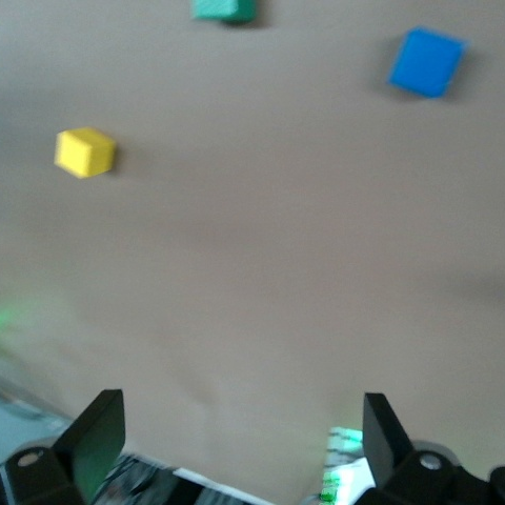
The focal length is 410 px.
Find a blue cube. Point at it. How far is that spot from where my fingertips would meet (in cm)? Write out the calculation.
Where the fingertips would meet: pixel (248, 402), depth ≈ 16.4 cm
Blue cube: pixel (430, 55), depth ≈ 36.9 cm
Forward = object depth − fingertip depth = 36.9 − 16.4 = 20.5 cm
Right of the fingertips ≈ 15.3 cm
Down from the fingertips ≈ -24.1 cm
Distance = √(forward² + right² + down²) = √(20.5² + 15.3² + (-24.1)²) = 35.1 cm
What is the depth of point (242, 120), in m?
0.507
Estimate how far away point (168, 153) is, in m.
0.563
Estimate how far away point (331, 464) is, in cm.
68.4
